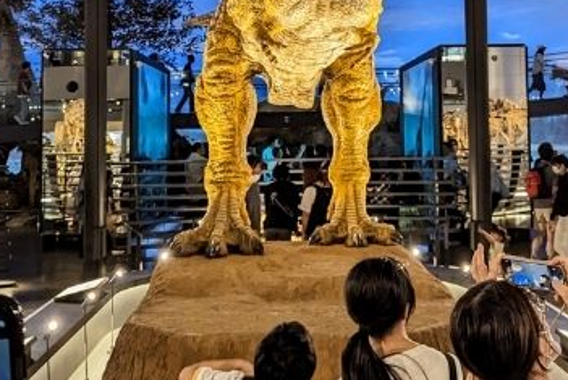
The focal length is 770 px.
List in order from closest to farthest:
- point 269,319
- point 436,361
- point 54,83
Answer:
point 436,361, point 269,319, point 54,83

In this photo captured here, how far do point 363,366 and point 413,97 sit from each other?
34.5ft

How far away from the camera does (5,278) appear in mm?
8841

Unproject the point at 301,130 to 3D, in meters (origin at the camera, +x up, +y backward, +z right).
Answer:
(1.33, -16.79, 0.39)

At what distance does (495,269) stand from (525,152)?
10342 millimetres

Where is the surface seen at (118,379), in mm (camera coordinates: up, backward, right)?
(-725, -3047, -637)

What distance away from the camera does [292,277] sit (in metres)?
3.73

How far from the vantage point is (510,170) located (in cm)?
1219

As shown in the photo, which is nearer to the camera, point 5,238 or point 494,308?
point 494,308

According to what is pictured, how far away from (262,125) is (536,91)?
647cm

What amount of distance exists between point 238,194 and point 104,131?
3.29 metres

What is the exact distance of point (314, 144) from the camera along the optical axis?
16518 mm

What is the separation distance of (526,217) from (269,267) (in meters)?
8.73

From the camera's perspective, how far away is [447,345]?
9.82ft

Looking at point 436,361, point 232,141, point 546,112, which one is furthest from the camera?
point 546,112

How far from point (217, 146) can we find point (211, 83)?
376mm

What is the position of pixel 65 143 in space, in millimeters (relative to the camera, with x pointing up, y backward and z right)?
(701, -11287, -3203)

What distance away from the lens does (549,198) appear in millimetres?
8559

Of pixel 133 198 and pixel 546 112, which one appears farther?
pixel 546 112

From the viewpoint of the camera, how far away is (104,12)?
722 cm

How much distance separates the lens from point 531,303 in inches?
52.5

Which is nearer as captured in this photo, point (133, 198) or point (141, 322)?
point (141, 322)

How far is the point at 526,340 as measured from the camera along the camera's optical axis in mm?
1253
